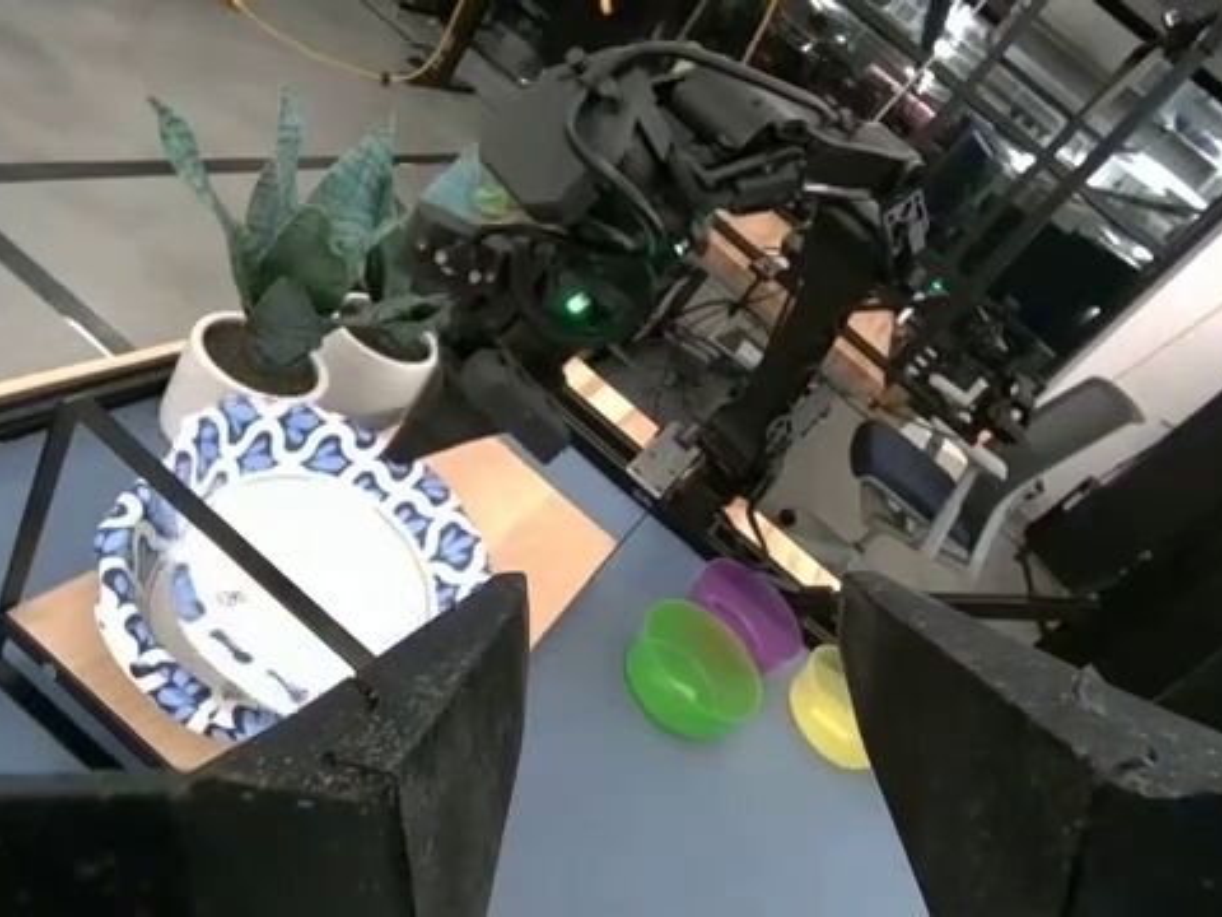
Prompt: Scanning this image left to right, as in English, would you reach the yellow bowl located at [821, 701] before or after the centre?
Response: after

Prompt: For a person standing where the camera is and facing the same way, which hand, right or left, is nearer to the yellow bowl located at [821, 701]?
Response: right

